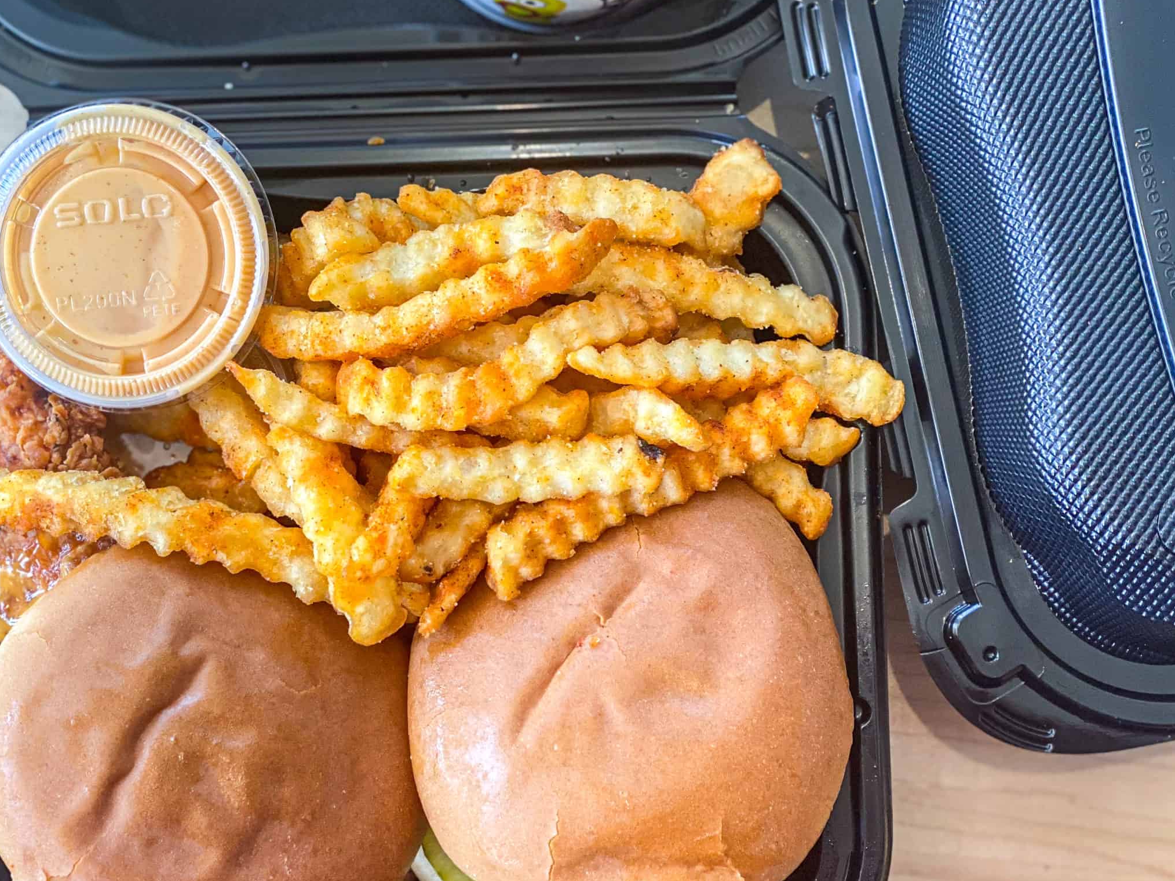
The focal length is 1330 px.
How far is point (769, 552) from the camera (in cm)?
28.9
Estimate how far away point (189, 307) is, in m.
0.29
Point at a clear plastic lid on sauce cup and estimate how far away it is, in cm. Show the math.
Position in the image: (123, 252)
Opposite edges: (108, 406), (138, 100)
Size in pixels = √((138 − 108)² + (406 − 100)²) = 307 px
Real size ≈ 6.8 cm
Distance from the camera = focal length × real size ÷ size in pixels = 1330 × 6.8 ÷ 307 = 29.5 cm
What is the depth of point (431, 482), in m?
0.27
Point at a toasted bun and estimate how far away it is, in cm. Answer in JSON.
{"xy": [194, 777], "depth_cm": 28.7}
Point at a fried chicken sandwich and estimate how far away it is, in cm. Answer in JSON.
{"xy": [636, 748], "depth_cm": 27.6}
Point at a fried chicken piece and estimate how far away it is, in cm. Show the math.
Position in the image: (36, 446)
Opposite edges: (1, 639), (4, 351)
Size in pixels = √((4 − 1)² + (639 − 351)²) = 288 px
Real size ≈ 6.7 cm
Distance from the camera = focal length × real size ÷ size in pixels = 1330 × 6.7 ÷ 288 = 30.9 cm
